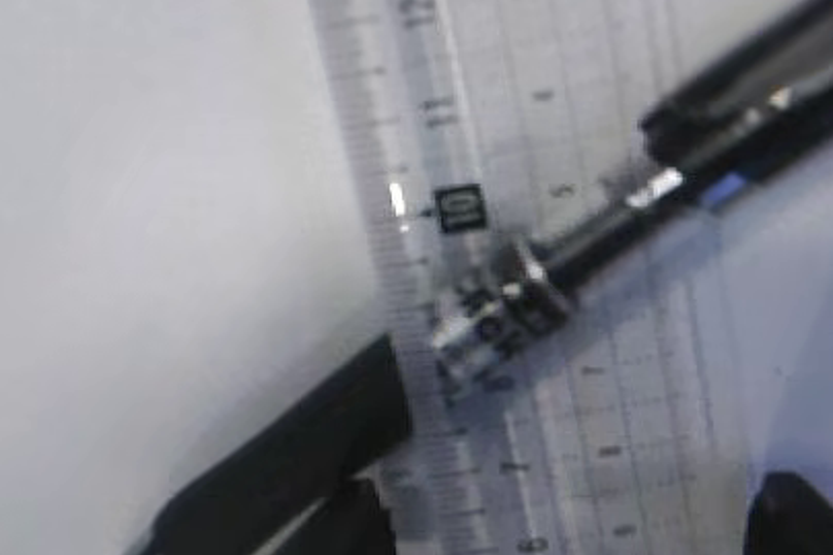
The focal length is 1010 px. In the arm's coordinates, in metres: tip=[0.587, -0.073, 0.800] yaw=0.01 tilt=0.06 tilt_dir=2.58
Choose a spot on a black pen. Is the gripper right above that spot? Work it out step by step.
Black pen: at (586, 250)
Where the gripper would land: (559, 505)
Error right in the picture ≈ 0.002 m
Error up in the picture ≈ 0.032 m
Picture right, in the arm's axes = (cos(yaw), sin(yaw)) = (cos(0.01), sin(0.01)) = (1.000, 0.010)
Picture up, in the arm's axes = (-sin(yaw), cos(yaw)) = (-0.010, 1.000)
Move = error right * picture right + error up * picture up = 0.002 * (1.000, 0.010) + 0.032 * (-0.010, 1.000) = (0.002, 0.032) m
Target = tip + move = (0.587, -0.073) + (0.002, 0.032) = (0.589, -0.041) m
Distance to move = sqrt(0.002^2 + 0.032^2) = 0.032 m
Lined up (within 0.02 m)? 0.032 >= 0.02, so no
